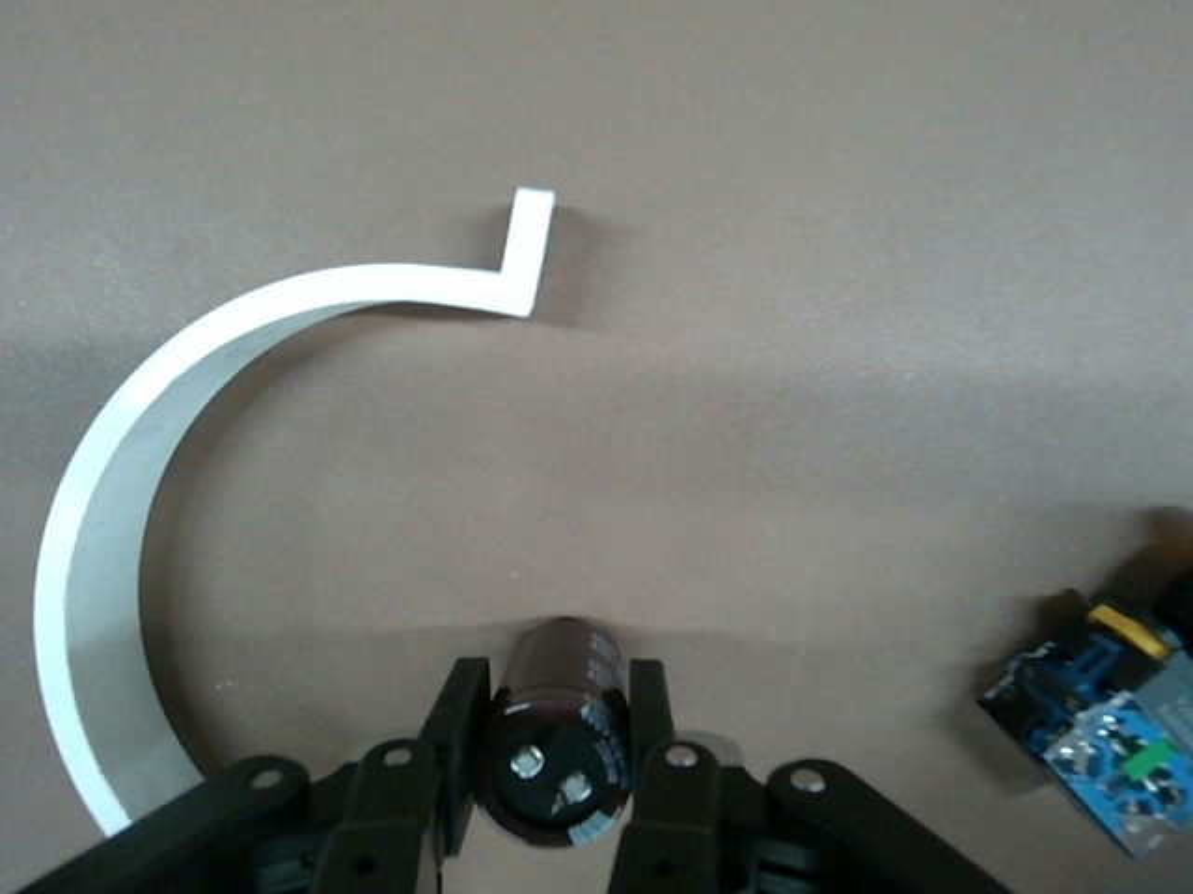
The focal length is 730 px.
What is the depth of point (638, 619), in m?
0.176
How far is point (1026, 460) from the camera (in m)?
0.176
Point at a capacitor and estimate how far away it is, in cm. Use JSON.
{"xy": [556, 732], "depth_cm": 13.0}
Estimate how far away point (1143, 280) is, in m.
0.172
